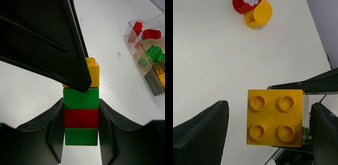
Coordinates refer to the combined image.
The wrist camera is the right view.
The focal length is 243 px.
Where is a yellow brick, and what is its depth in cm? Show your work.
Position in the image: (275, 118)
Endpoints: (278, 89), (278, 147)
Size in pixels = 147 - 89 = 58 px
True size: about 3.2 cm
Distance from the camera = focal length * true size / size in pixels = 243 * 3.2 / 58 = 13.4 cm
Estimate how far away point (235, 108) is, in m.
0.464
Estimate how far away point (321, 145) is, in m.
0.112
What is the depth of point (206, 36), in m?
0.433
